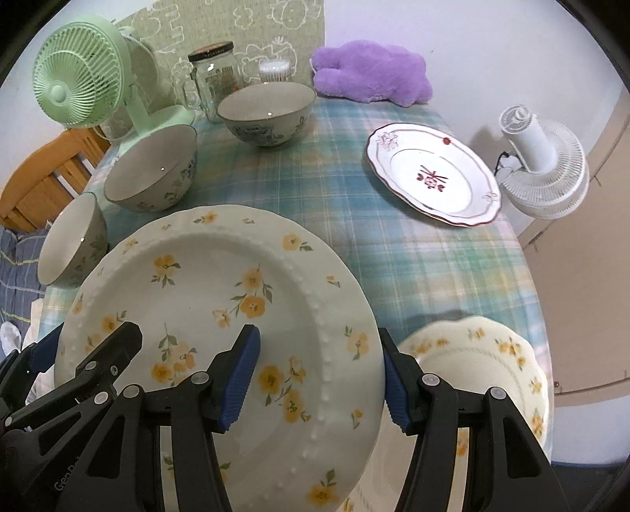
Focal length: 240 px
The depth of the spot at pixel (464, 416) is 59 mm.
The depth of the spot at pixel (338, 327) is 103 mm.
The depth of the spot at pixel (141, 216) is 256 mm.
